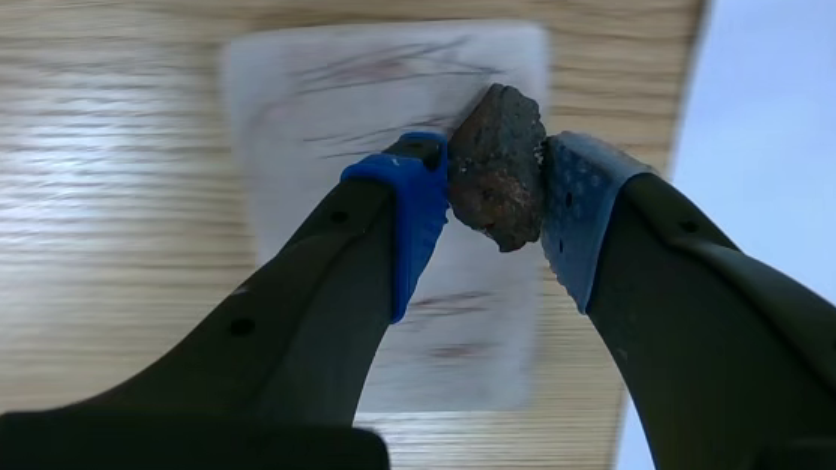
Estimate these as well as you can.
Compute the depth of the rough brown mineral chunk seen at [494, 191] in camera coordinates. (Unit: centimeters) It's roughly 13 centimeters from the lens.
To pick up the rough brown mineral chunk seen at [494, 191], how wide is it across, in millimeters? 20 millimeters or so.
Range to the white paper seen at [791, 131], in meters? It's about 0.13 meters away.
